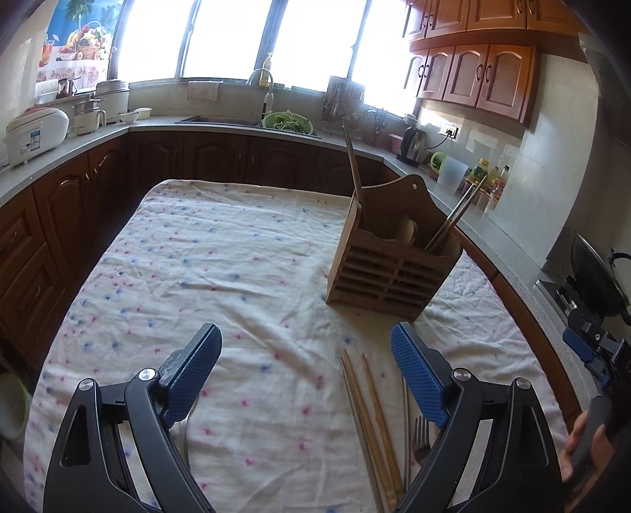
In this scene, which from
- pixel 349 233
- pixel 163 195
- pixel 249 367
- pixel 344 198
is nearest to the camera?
pixel 249 367

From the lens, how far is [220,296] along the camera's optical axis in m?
0.290

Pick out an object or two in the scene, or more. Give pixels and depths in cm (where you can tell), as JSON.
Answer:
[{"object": "metal fork", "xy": [420, 438], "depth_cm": 18.3}, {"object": "wok", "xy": [596, 272]}, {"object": "floral tablecloth", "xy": [221, 261], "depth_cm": 34.1}, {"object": "rice cooker", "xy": [34, 132]}, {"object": "slatted wooden utensil holder", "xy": [394, 261], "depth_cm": 27.4}]

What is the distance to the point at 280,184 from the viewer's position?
1.257 meters

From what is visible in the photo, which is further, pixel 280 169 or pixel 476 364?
pixel 280 169

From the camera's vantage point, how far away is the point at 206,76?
1.376 meters

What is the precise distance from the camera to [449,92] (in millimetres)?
938

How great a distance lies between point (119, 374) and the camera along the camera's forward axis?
169mm

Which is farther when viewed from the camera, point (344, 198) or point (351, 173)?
point (351, 173)

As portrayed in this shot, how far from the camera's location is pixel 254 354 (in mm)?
237

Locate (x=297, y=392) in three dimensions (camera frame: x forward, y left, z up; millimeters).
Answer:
(214, 6, -130)

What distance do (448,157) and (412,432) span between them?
1104 millimetres

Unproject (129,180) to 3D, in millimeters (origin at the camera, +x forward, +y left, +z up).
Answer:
(1093, 1003, 455)

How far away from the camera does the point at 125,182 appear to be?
1058 mm

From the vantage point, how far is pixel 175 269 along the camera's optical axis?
0.305 meters

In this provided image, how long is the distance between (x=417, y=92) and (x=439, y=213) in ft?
5.086

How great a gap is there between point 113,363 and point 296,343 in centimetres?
20.5

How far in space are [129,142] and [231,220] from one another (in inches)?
44.17
